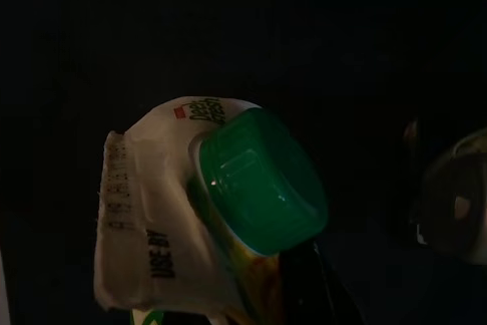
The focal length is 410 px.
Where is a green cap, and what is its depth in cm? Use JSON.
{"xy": [262, 180], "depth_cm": 6.4}
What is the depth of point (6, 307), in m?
0.45
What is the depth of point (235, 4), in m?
0.38
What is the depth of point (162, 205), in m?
0.07
